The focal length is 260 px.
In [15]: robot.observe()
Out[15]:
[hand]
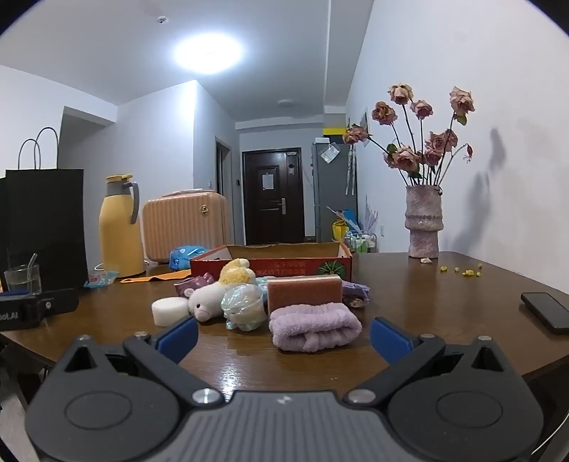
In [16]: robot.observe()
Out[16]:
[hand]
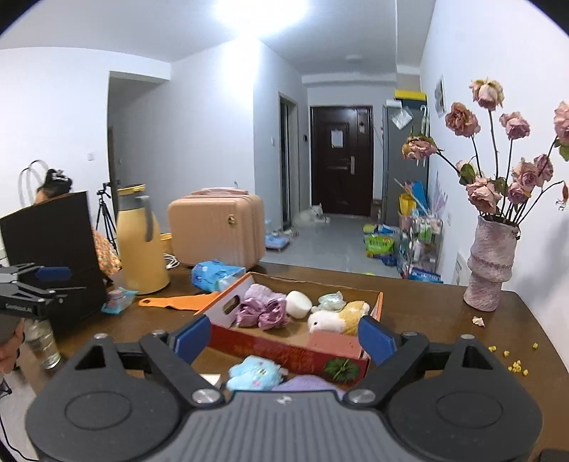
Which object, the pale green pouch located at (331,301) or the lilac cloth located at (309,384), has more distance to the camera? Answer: the pale green pouch
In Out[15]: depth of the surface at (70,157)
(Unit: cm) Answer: 300.2 cm
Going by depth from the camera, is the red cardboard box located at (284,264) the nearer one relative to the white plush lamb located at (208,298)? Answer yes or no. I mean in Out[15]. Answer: no
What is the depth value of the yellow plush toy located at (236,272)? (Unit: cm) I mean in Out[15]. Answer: 40.7 cm
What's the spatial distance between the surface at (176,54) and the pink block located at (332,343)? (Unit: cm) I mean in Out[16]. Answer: 387.0 cm
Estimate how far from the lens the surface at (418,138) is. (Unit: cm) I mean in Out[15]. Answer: 118.5 cm
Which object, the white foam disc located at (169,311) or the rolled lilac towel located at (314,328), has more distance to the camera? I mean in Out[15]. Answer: the white foam disc
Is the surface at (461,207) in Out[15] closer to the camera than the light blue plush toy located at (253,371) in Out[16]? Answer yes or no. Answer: no
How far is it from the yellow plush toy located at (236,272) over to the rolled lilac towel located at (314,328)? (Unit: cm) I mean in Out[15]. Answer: 17.1 cm
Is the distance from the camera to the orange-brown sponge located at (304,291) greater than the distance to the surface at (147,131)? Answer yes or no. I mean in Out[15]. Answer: no
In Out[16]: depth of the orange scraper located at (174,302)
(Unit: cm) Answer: 65.5 cm
